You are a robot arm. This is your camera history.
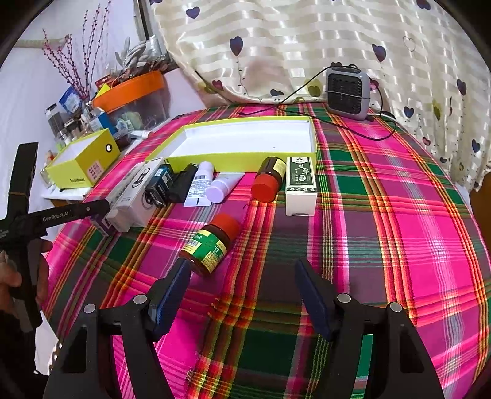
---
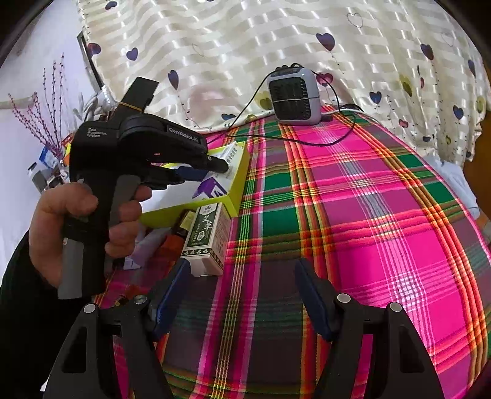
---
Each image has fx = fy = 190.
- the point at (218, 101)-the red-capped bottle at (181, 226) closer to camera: the red-capped bottle at (181, 226)
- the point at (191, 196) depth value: 225 millimeters
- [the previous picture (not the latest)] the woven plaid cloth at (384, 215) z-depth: 170 millimeters
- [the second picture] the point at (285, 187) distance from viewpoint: 233 millimeters
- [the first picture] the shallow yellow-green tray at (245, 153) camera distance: 240 millimeters
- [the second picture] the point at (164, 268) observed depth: 195 millimeters
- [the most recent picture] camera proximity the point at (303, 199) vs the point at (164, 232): the point at (303, 199)
